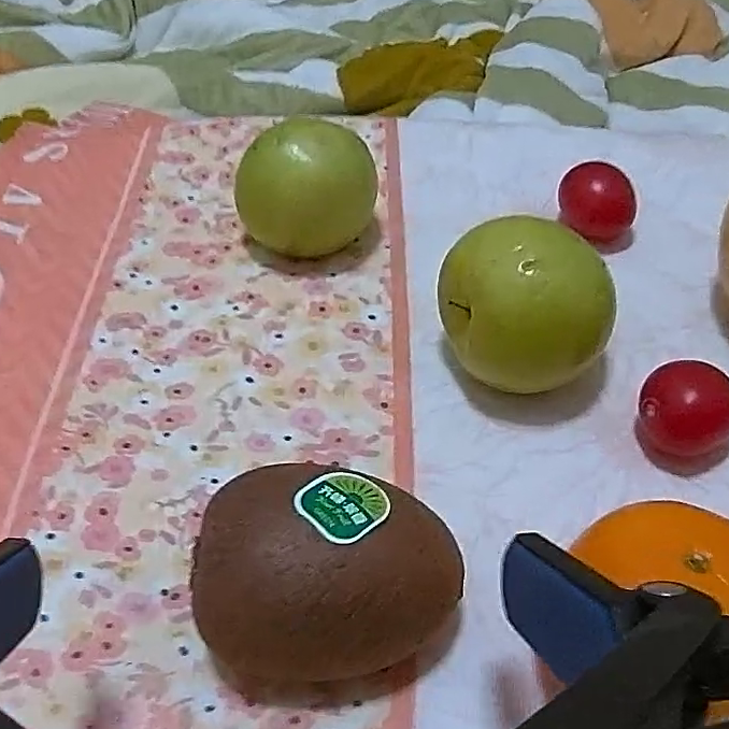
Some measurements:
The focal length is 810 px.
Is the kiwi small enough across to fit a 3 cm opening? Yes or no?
No.
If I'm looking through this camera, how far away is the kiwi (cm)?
16.5 cm.
